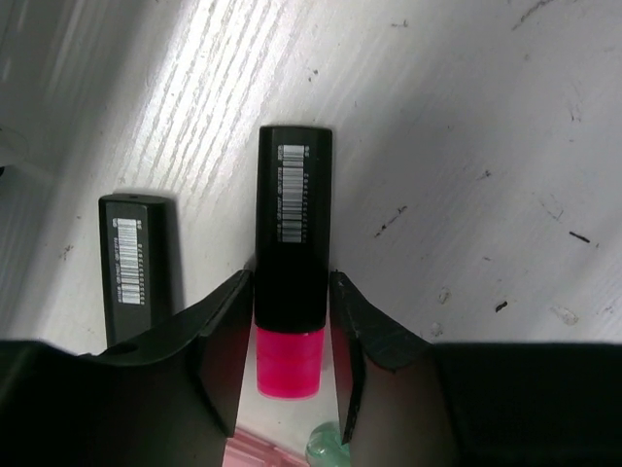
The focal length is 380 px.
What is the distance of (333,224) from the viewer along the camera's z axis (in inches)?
5.63

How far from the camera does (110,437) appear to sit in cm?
5.0

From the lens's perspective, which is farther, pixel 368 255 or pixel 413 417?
pixel 368 255

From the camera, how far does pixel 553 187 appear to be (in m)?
0.137

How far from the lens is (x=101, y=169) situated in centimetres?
13.7

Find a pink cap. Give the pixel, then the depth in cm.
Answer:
(290, 364), 14.5 cm

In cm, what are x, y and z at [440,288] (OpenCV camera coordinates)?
(5.5, 2.0, 15.2)

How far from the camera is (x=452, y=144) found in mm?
132

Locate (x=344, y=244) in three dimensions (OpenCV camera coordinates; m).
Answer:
(0.016, 0.003, 0.146)

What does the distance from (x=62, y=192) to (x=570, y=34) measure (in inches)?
7.12

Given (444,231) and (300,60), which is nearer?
(300,60)

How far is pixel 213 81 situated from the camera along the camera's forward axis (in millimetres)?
125

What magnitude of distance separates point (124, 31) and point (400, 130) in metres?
0.095

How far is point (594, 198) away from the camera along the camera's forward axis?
13.8 centimetres

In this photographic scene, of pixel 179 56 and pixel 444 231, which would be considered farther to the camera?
pixel 444 231

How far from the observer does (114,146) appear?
0.134 m

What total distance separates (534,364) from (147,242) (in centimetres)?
12.6

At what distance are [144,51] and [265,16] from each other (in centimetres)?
4.1
